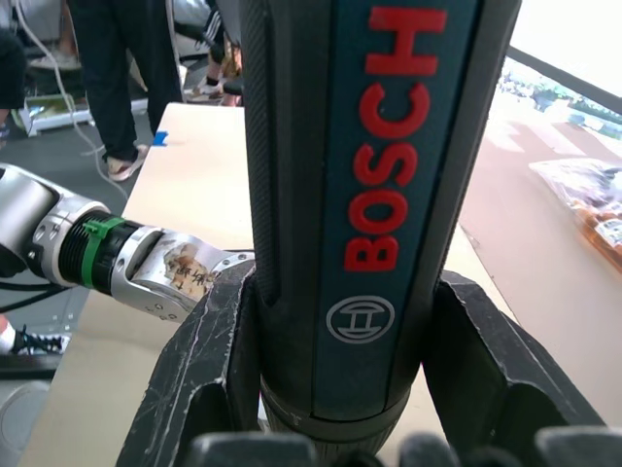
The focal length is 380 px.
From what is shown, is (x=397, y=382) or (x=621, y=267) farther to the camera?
(x=621, y=267)

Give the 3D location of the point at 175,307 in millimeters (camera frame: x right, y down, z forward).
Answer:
(-93, 54, 260)

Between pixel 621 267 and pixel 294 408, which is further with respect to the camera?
pixel 621 267

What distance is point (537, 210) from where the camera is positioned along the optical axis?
50.9cm

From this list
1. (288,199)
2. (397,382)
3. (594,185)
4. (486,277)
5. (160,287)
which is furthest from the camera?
(594,185)

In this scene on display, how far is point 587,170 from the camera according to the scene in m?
0.54

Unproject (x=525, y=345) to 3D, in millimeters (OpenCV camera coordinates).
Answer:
(35, 19, 61)

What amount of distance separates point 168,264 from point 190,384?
8.69 inches

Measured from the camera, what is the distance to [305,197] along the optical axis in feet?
0.18

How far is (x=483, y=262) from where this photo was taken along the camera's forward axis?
0.42 metres

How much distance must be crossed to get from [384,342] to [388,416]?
0.03 m

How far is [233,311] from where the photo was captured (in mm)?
65

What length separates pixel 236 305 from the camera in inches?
2.62

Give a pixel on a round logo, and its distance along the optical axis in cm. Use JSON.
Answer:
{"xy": [360, 319], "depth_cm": 6.5}

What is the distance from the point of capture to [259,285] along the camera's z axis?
70mm

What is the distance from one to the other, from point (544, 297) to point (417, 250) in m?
0.40

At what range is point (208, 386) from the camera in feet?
0.18

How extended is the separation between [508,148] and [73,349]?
0.68 metres
